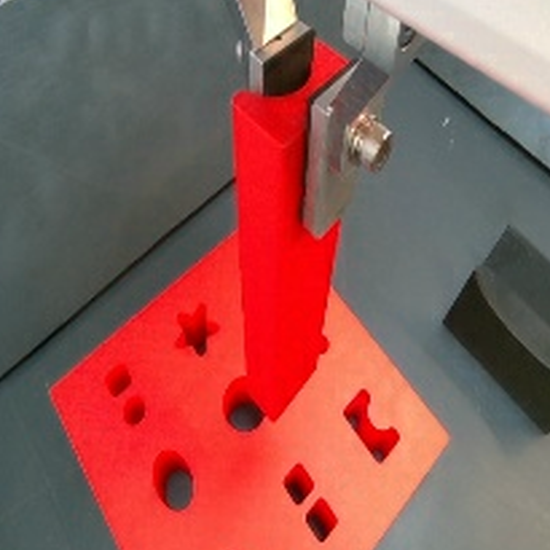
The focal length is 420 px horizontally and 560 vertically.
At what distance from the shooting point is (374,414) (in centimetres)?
33.8

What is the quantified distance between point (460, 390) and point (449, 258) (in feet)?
0.379

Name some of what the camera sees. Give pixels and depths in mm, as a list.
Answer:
- flat red board (138, 452): 318 mm

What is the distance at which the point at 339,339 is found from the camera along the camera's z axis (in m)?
0.364

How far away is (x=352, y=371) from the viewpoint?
0.352 metres

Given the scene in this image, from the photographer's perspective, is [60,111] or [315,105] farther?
[60,111]

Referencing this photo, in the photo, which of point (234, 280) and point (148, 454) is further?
point (234, 280)

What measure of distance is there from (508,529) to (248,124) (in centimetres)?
36.2

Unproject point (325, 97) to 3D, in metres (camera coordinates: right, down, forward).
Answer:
(0.014, -0.037, 0.116)

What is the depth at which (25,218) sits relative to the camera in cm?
35.7

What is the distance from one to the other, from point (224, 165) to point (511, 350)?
1.057ft

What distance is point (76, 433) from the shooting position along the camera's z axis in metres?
0.322

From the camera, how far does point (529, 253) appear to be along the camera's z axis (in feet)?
1.415

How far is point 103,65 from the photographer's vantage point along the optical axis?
36.0 centimetres

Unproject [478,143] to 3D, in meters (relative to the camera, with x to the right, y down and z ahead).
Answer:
(0.264, -0.128, 0.540)

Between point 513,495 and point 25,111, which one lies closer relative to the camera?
point 25,111

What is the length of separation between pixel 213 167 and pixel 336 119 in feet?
1.223

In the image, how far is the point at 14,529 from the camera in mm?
337
